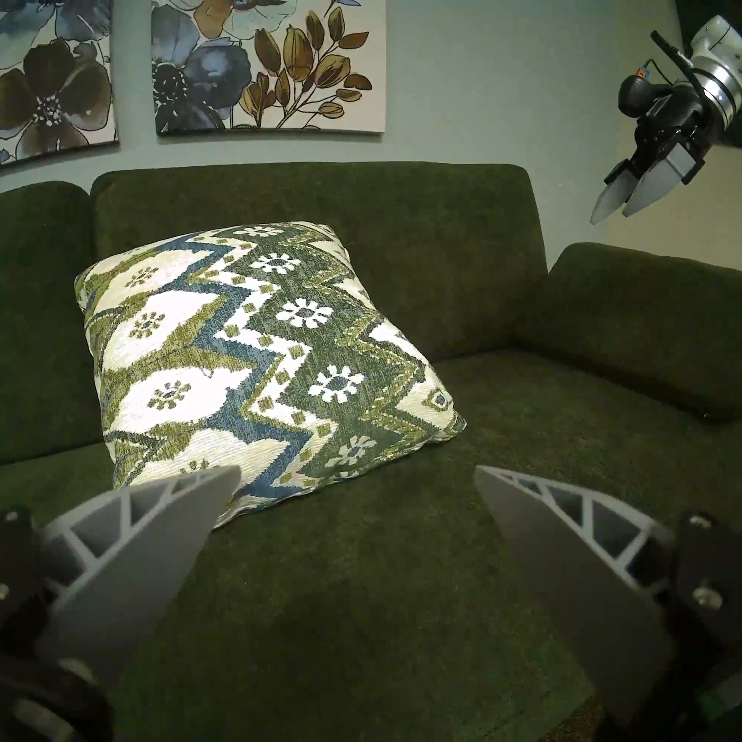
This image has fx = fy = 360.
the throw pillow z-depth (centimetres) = 35.8
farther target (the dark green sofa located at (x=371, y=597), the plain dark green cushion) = plain dark green cushion
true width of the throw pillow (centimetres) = 32.6
